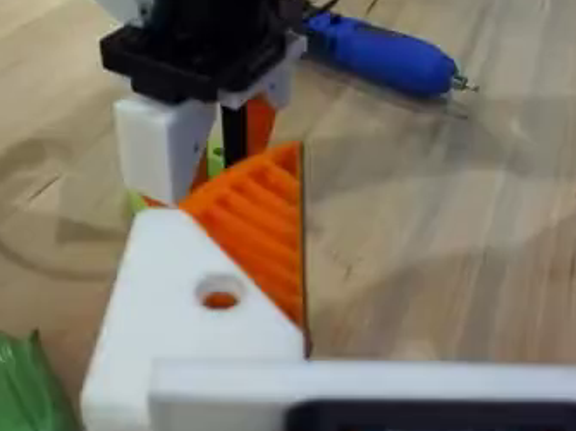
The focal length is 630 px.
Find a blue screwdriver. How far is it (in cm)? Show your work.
Location: (389, 57)
Edge pixels: (382, 85), (400, 33)
Size in pixels = √((400 − 382)² + (85 − 33)²) = 55 px
True size ≈ 4.6 cm
Depth = focal length × true size / size in pixels = 630 × 4.6 / 55 = 52.7 cm
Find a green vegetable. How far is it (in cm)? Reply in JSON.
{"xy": [18, 397], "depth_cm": 26.7}
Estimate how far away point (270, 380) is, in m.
0.101
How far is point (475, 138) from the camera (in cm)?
49.7
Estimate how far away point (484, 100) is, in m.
0.543
